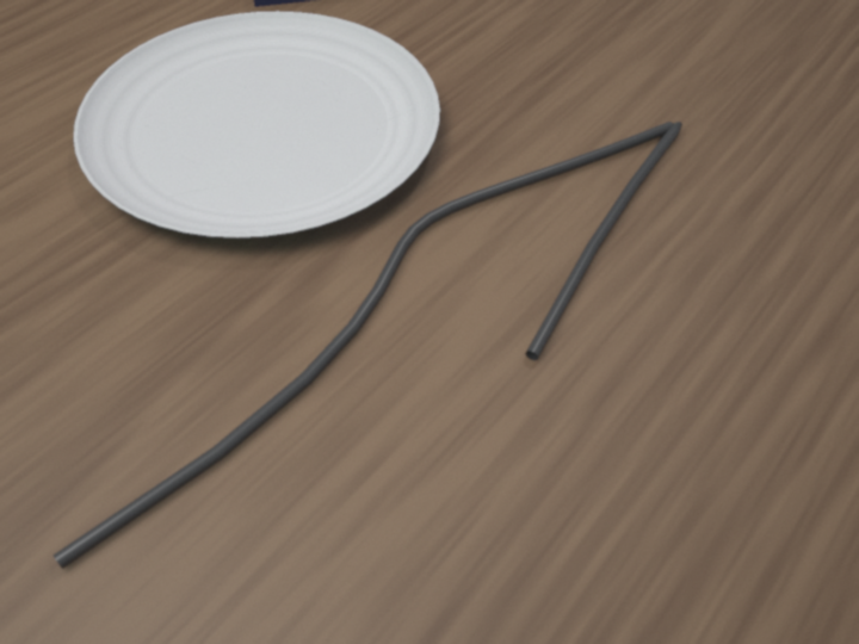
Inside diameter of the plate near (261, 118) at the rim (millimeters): 138
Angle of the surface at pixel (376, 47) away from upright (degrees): 64
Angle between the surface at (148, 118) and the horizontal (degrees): 0
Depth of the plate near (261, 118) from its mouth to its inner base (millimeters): 8
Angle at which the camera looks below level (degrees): 52
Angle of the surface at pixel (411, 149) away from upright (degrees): 68
